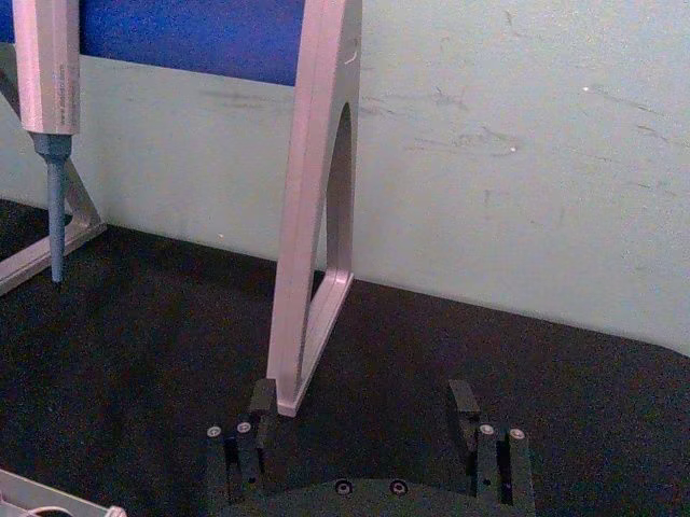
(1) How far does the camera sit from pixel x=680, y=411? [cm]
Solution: 32.6 centimetres
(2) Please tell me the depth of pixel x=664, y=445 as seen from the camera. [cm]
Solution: 30.0 centimetres
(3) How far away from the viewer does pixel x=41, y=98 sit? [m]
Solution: 0.234 metres
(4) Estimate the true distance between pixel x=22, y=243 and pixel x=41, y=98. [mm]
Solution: 268 millimetres
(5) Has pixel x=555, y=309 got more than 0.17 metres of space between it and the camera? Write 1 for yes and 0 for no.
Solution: 1
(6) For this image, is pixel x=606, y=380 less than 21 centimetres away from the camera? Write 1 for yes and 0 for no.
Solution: 0
